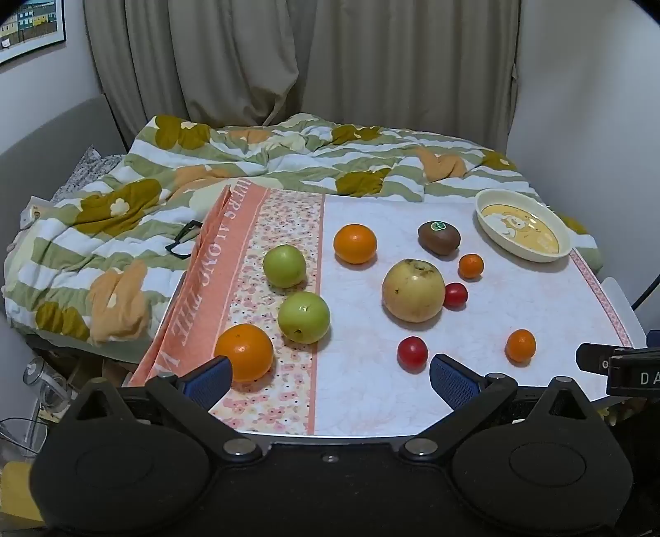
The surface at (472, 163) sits 41.2 inches from the camera.
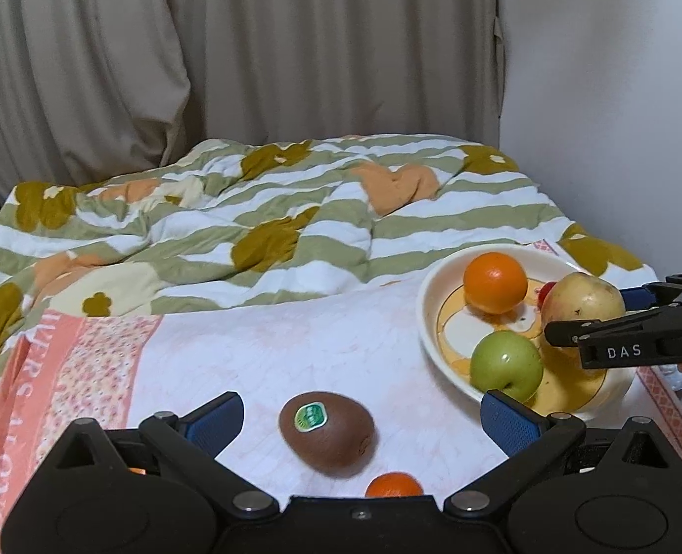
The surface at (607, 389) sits 8.8 inches from the camera.
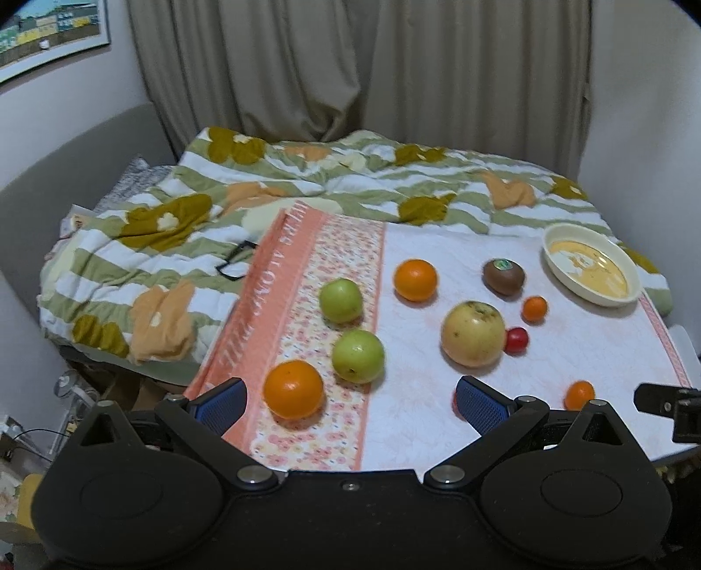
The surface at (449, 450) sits 10.8 inches from the camera.
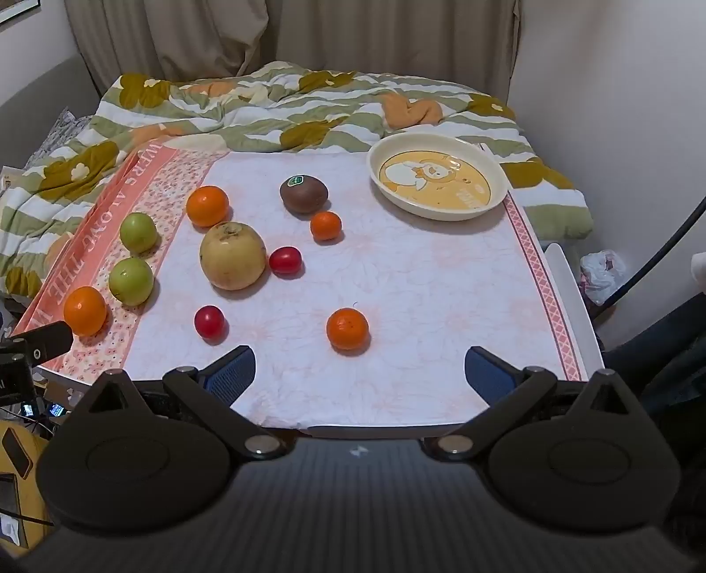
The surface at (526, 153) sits 32.6 inches from the camera.
